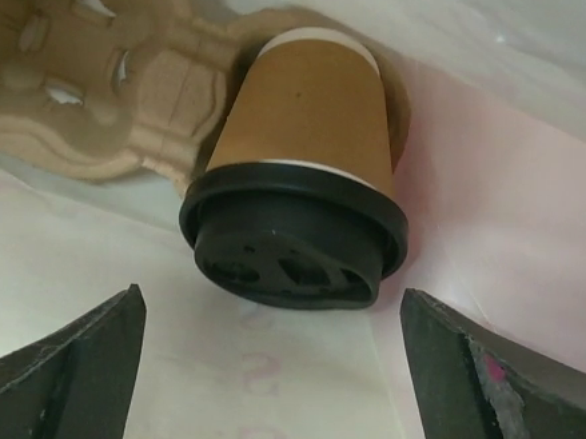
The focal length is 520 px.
What depth does the camera see the spot at [415, 328] at? About 137mm
Depth of the spot at [441, 396] from the viewer? About 117mm
Find the distance between the spot at [134, 331] and the camera. About 142mm
What's the camera's distance to the spot at [20, 383]? About 82mm
Estimate the distance from the camera to the spot at [458, 346]. About 107mm
quick q: the spot at [502, 415] under 44mm from the cam? Nope
How far does the spot at [545, 366] lie from the point of view of this shot? About 94mm
Based on this photo, what's the distance between the spot at [502, 415] and the spot at [134, 331]? About 96mm
